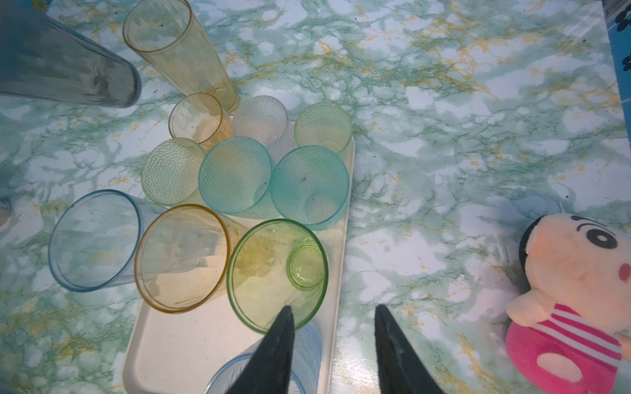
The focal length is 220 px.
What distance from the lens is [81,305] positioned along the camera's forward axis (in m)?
0.319

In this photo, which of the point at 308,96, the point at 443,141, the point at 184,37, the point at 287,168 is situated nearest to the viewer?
the point at 287,168

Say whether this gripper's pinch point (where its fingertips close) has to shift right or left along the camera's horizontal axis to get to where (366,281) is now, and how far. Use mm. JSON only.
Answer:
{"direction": "right", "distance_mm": 47}

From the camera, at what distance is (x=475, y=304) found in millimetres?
288

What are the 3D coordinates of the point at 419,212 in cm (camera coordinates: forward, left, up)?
(32.2, -12.5, -3.0)

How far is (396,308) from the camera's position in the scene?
0.293 metres

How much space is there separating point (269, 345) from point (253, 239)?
13.8 centimetres

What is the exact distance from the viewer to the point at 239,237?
0.204 meters

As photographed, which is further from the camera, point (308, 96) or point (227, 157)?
point (308, 96)

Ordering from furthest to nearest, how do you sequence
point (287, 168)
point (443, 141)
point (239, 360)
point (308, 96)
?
point (308, 96), point (443, 141), point (287, 168), point (239, 360)

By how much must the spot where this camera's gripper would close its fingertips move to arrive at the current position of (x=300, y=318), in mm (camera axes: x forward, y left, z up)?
(77, 24, -43)

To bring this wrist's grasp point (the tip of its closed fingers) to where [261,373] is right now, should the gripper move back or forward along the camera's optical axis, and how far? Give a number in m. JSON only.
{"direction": "back", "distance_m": 0.036}

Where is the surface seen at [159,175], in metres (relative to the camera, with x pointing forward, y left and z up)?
(0.251, 0.198, 0.016)

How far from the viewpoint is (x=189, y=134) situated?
32.1 cm

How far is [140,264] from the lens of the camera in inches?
7.40

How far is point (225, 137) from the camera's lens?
0.962 feet

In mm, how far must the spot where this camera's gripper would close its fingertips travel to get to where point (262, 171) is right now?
166

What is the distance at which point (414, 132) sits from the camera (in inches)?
13.93

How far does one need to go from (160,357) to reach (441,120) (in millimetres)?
514

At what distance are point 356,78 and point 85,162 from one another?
487 millimetres

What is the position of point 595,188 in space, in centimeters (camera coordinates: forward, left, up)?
(31.6, -37.5, 0.3)

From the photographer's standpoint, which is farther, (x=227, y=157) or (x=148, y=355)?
(x=148, y=355)

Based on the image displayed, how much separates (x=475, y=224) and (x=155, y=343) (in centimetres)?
46.6

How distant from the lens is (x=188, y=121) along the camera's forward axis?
12.47 inches

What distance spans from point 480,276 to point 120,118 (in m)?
0.630

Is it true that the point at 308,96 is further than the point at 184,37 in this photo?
Yes

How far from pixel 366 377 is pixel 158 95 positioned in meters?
0.541
